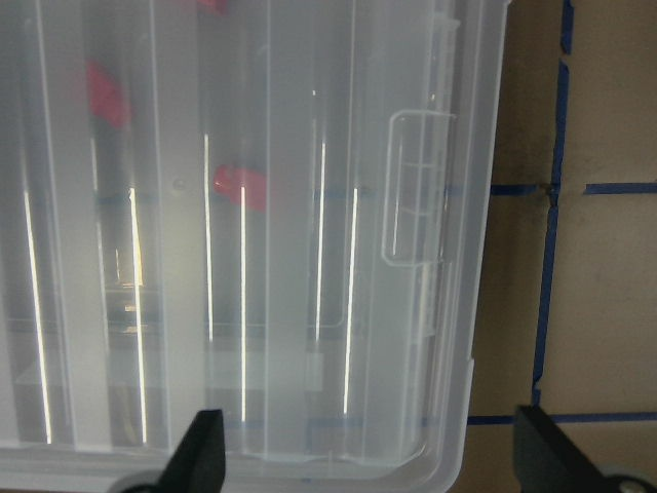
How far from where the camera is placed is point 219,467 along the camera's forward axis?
140 mm

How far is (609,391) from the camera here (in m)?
0.49

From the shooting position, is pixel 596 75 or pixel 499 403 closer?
pixel 596 75

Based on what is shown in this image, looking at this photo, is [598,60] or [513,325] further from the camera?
[513,325]

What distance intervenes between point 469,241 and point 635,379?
0.34m

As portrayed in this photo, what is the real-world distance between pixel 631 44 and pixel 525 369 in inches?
12.49

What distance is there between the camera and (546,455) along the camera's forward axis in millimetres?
122

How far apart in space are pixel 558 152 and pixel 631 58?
0.10 m

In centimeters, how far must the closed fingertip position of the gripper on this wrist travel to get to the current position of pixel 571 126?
37.6

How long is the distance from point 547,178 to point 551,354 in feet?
0.59

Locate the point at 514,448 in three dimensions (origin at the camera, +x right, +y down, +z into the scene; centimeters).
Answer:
(5.6, 6.3, 14.7)

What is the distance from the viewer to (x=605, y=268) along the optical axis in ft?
1.51

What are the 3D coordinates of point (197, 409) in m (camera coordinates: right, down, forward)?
(-0.095, 0.115, 0.328)

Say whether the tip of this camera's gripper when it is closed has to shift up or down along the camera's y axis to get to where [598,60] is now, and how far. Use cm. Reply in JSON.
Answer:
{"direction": "up", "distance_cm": 22.2}

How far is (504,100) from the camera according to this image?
0.42 m

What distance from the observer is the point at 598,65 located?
0.42m

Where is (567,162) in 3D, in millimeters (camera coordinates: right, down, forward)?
(214, -74, 436)

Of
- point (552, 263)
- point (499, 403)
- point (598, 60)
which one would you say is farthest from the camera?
point (499, 403)

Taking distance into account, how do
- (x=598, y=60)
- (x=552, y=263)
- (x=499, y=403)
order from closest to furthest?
(x=598, y=60), (x=552, y=263), (x=499, y=403)

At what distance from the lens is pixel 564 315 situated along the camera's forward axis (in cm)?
46.9

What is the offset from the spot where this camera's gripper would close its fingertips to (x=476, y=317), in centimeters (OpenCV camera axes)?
(13.0, 1.4, 31.1)

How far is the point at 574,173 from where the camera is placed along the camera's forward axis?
43.9 cm

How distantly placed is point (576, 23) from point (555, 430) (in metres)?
0.40

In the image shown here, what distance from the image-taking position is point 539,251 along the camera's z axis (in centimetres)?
45.5

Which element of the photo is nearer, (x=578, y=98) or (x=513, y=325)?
(x=578, y=98)

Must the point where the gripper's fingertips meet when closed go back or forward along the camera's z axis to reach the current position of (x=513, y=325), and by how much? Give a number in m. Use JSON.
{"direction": "forward", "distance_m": 0.312}

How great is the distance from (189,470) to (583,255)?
44.2cm
